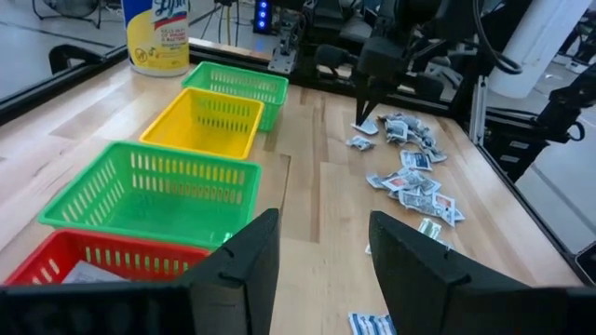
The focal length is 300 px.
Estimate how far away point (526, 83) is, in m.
3.51
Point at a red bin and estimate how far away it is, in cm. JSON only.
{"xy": [56, 264], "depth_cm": 20.7}
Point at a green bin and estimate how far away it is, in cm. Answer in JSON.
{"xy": [154, 192], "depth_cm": 32.5}
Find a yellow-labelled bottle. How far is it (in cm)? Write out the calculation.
Position in the image: (156, 35)
Endpoints: (127, 38), (187, 38)
Size in pixels = 187 - 127 = 60 px
Actual size ≈ 10.2 cm
Distance from the camera = focal length * actual size / size in pixels = 300 * 10.2 / 60 = 51.0 cm
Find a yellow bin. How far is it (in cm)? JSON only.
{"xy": [201, 121], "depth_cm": 44.8}
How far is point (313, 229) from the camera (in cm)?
33.7
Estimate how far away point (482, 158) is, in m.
0.56
